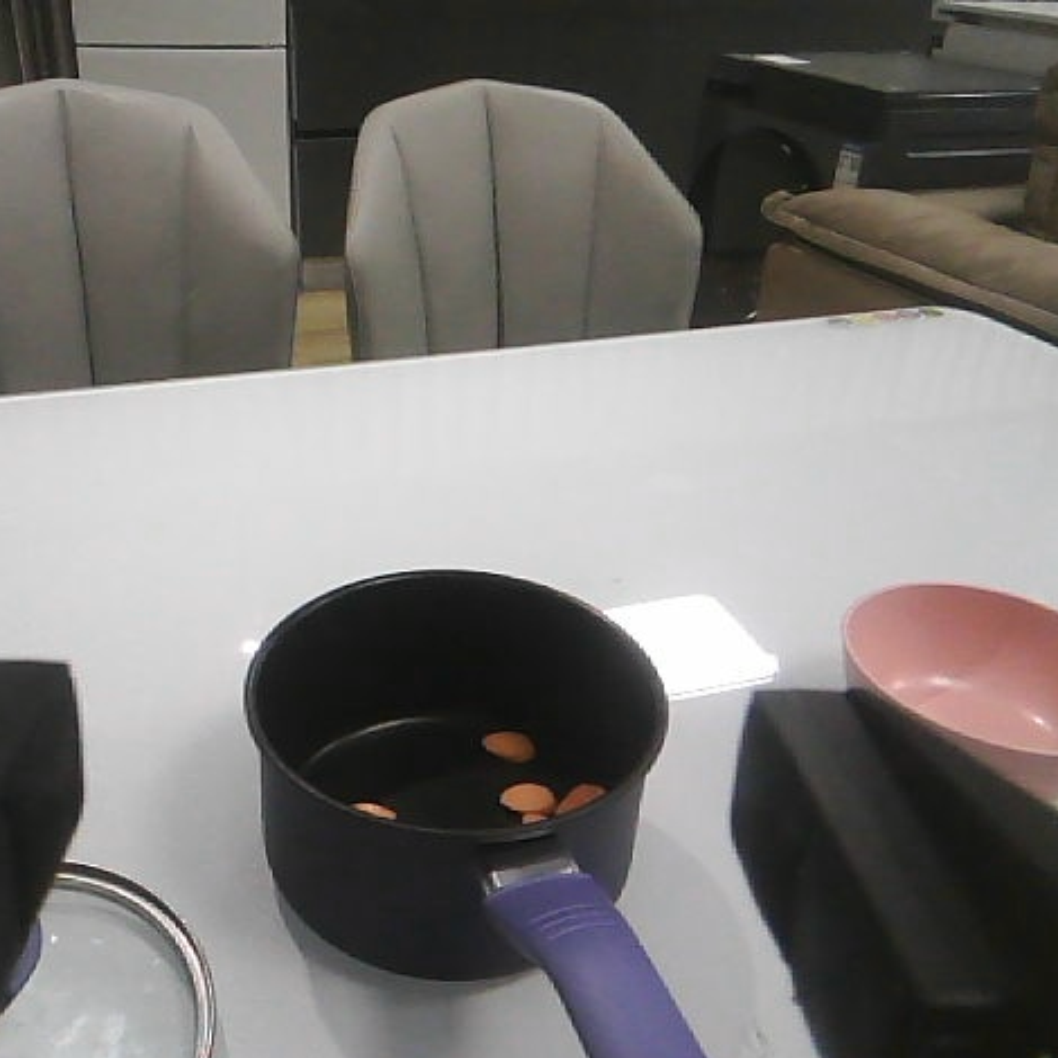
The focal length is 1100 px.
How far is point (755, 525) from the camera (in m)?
0.738
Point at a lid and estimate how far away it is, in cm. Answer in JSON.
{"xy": [115, 1000], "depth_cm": 41.1}
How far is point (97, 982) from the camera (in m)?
0.417
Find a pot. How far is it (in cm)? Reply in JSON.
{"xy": [377, 692], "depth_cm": 53.1}
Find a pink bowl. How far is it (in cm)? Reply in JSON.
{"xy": [1002, 674], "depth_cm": 56.5}
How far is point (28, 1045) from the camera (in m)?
0.395
